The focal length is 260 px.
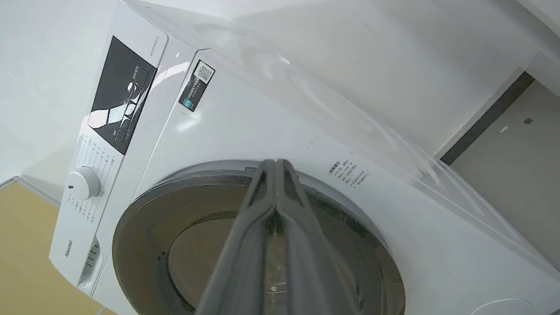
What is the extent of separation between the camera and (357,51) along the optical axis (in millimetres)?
754

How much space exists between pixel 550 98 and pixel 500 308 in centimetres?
55.2

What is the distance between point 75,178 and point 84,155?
4.9cm

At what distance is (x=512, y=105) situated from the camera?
0.749 metres

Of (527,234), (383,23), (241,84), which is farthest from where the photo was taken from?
(383,23)

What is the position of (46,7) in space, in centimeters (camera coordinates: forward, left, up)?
(80.9, 78.4, 50.3)

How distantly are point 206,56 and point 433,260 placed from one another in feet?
1.462

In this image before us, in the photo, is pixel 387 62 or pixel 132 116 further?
pixel 387 62

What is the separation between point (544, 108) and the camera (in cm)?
65.9

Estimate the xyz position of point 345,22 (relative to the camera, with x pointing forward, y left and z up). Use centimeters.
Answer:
(72.6, -18.4, 37.8)

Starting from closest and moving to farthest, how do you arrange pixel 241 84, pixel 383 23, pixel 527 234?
pixel 241 84
pixel 527 234
pixel 383 23

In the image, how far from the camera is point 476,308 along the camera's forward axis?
1.476ft

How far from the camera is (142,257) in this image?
0.458 m

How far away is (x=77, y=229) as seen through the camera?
0.484m

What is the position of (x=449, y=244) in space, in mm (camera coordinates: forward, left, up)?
(396, -252, -129)

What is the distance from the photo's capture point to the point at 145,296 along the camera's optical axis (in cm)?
49.2

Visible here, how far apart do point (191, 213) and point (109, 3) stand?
0.796m

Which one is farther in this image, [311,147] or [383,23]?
[383,23]

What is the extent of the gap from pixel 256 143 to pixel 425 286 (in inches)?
14.35

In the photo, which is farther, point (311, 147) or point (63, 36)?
point (63, 36)

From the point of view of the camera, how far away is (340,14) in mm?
721

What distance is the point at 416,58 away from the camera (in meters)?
0.748

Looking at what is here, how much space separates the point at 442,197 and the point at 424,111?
1.648ft
